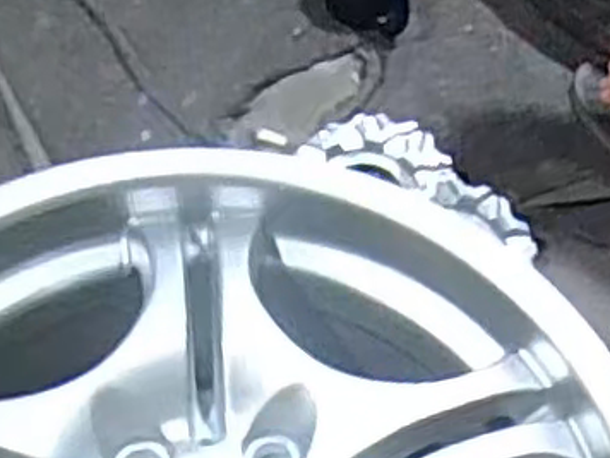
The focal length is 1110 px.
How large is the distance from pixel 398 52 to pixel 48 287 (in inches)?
20.64

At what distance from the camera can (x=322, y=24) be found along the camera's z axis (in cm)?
109.6

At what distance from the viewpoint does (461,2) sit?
1.124m

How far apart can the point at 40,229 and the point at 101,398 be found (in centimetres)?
12.3

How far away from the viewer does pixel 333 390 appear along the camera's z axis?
607 millimetres

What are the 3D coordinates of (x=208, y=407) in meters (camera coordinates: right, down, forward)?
(-0.054, 0.099, 0.619)

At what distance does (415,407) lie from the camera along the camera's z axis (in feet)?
2.004

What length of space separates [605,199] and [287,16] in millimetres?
359

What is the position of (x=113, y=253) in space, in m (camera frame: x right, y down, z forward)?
(-0.114, 0.015, 0.676)

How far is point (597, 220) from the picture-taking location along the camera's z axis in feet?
3.140

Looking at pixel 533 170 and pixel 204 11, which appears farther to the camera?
pixel 204 11

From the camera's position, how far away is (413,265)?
0.675 m

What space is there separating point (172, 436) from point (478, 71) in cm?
59.0

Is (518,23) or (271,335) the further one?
(518,23)

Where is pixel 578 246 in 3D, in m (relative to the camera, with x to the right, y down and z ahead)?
(0.233, 0.014, 0.939)

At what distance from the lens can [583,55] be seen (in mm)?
1073

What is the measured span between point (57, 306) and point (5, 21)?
19.04 inches

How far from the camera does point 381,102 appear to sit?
103.7 cm

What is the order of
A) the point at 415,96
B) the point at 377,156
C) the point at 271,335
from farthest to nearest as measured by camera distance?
the point at 415,96
the point at 377,156
the point at 271,335

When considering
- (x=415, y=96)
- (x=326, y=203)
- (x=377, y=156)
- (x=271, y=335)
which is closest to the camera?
(x=271, y=335)

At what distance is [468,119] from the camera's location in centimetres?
103.2

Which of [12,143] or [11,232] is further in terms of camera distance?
[12,143]

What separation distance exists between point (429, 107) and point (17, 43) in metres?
0.384
